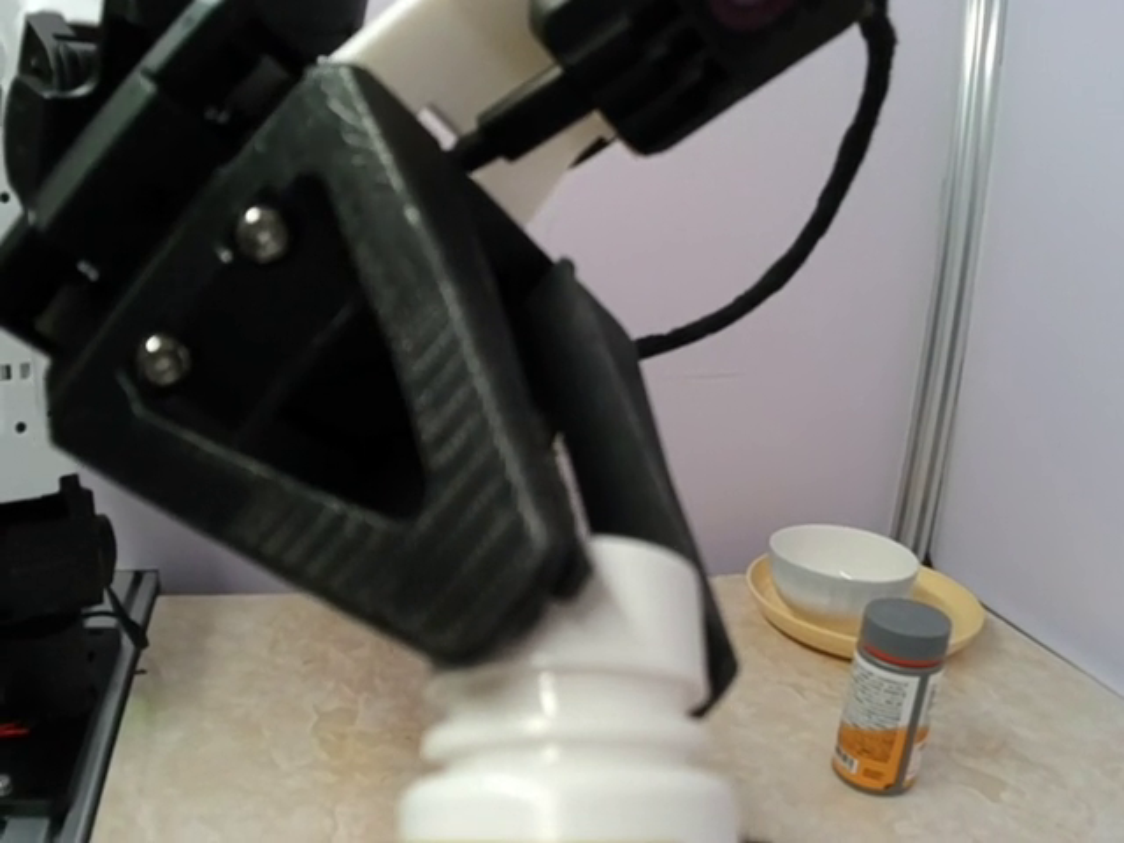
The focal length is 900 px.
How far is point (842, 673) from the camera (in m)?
0.634
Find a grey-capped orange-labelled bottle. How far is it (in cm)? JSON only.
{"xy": [891, 696], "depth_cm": 47.2}
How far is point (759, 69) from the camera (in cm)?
14.1
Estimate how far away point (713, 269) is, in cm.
78.4
